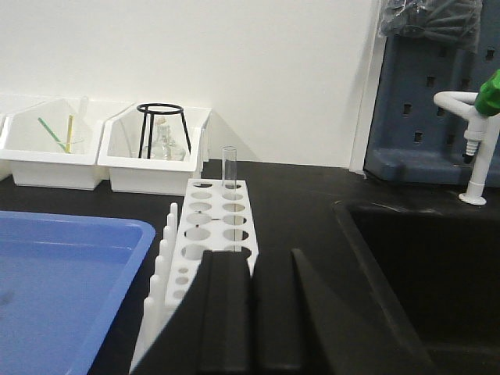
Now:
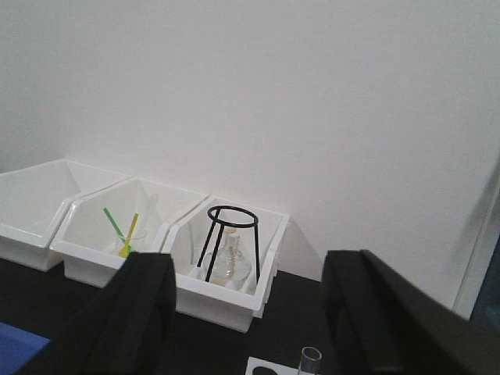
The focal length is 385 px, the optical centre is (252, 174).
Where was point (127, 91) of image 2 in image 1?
[33, 11]
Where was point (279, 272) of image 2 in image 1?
[210, 160]
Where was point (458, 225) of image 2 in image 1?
[346, 90]
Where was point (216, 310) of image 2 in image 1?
[160, 182]
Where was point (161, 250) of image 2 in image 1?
[100, 143]
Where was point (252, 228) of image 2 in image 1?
[179, 115]
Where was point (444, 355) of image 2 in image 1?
on the gripper
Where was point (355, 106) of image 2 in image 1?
out of view
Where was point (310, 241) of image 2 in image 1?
[233, 128]
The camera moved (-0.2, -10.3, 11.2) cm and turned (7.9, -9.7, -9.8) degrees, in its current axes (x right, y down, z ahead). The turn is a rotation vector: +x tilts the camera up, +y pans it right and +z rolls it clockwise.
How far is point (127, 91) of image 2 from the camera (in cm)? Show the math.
Match in image 1: (33, 11)
Lens distortion: small
Without the rotation = (33, 11) rotated by (-7.9, 9.7, 9.8) degrees = (143, 54)
Disparity in y = 54 - 91 = -37 px
Pixels from centre = 54 - 174 = -120 px
Depth = (focal length * move down - pixels from centre * move ahead) / disparity = (385 * (-10.3) - (-120) * 11.2) / (-37) = (-3965.5 - (-1344)) / (-37) = -2621.5 / (-37) = 70.9 cm
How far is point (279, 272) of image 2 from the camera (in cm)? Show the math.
Match in image 1: (210, 160)
Lens distortion: small
Without the rotation = (210, 160) rotated by (-7.9, 9.7, 9.8) degrees = (274, 212)
Disparity in y = 212 - 272 = -60 px
Pixels from centre = 212 - 174 = 38 px
Depth = (focal length * move down - pixels from centre * move ahead) / disparity = (385 * (-10.3) - 38 * 11.2) / (-60) = (-3965.5 - 425.6) / (-60) = -4391.1 / (-60) = 73.2 cm
